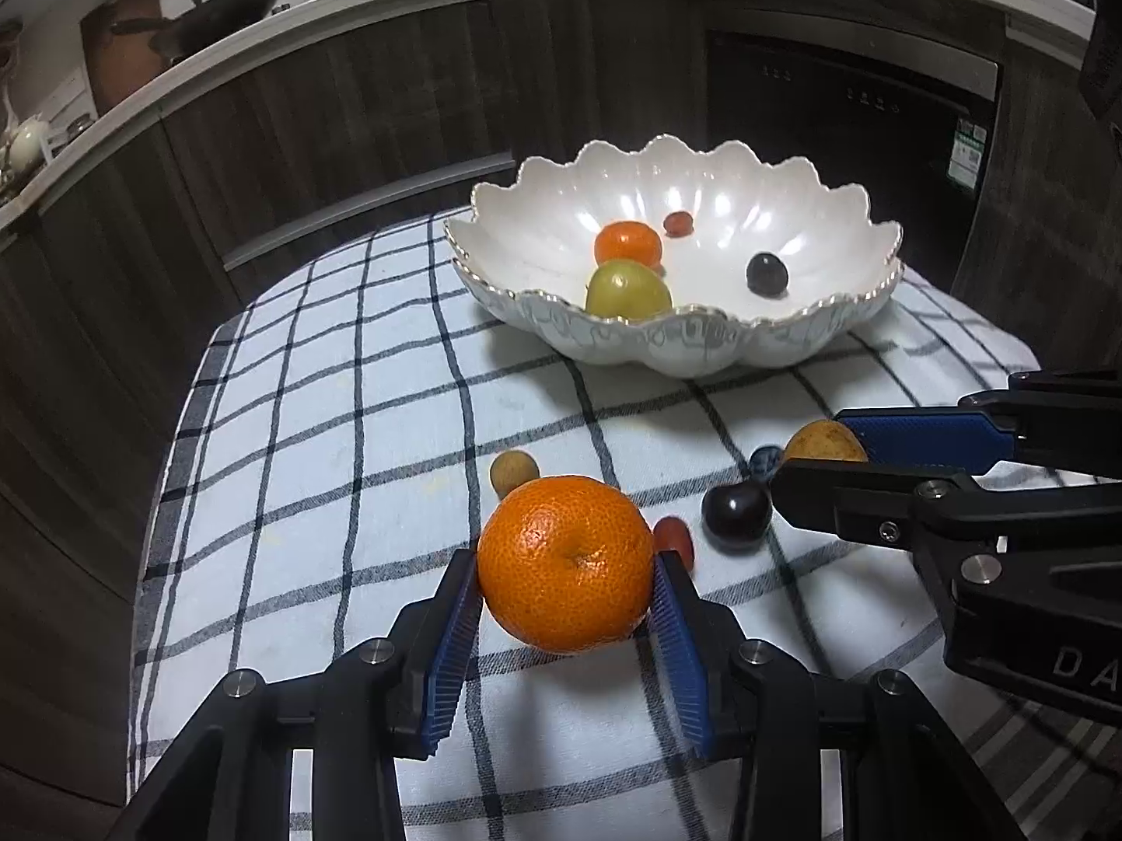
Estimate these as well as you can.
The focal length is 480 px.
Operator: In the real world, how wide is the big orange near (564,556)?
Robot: Maybe 1.7 in.
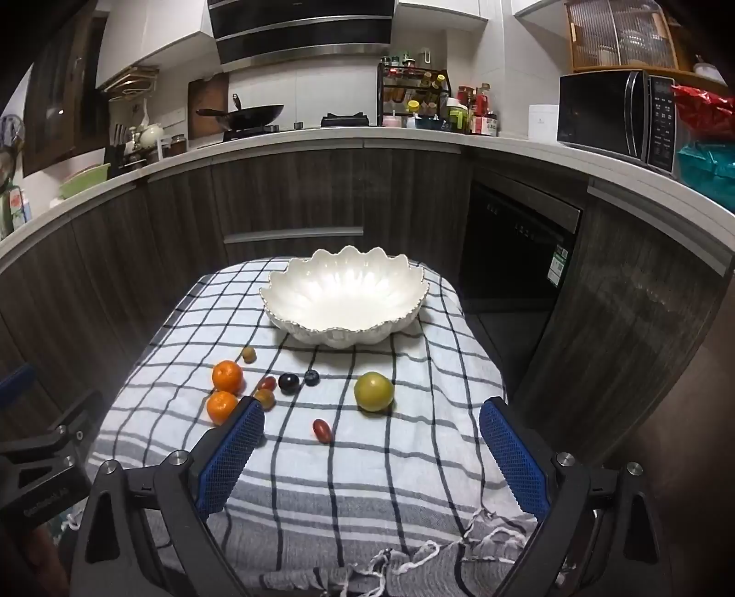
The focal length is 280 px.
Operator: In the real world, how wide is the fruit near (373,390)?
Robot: Maybe 1.8 in.
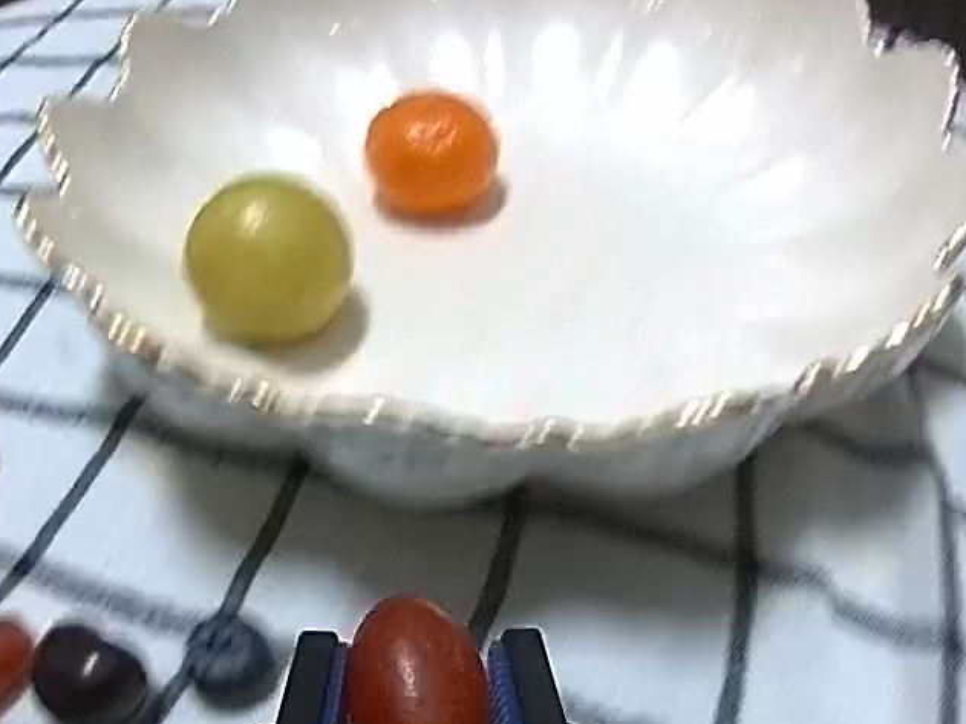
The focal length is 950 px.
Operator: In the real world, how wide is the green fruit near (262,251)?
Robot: Maybe 1.7 in.
